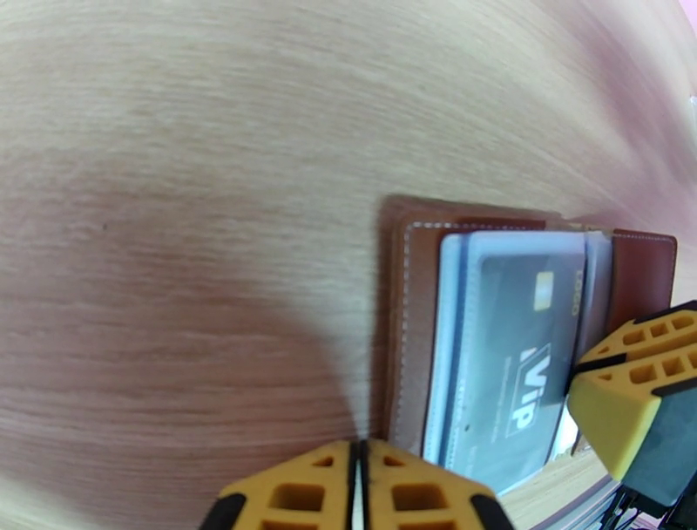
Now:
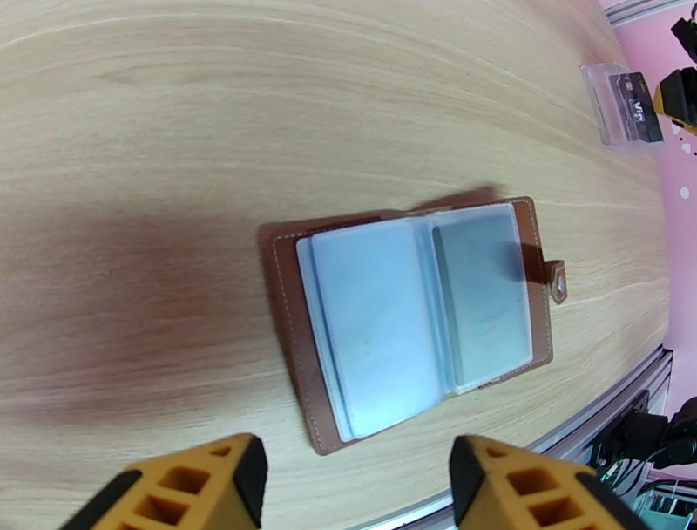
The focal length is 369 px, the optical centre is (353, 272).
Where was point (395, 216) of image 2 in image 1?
[563, 226]
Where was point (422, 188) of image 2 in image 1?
[586, 192]
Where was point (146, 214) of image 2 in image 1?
[196, 127]
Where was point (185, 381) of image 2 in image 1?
[223, 437]
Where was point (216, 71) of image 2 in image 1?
out of view
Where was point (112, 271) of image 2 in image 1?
[109, 227]
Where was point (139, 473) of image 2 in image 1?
on the gripper
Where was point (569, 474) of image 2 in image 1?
on the gripper
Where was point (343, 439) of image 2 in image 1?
hidden
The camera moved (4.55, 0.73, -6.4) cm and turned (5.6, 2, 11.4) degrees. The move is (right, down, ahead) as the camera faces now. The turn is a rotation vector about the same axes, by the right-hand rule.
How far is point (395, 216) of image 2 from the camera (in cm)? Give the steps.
Match in image 1: (563, 226)
Lens distortion: too large to triangulate
Depth: about 18.3 cm
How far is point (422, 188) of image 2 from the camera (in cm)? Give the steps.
Match in image 1: (586, 192)
Lens distortion: too large to triangulate
Depth: about 19.2 cm
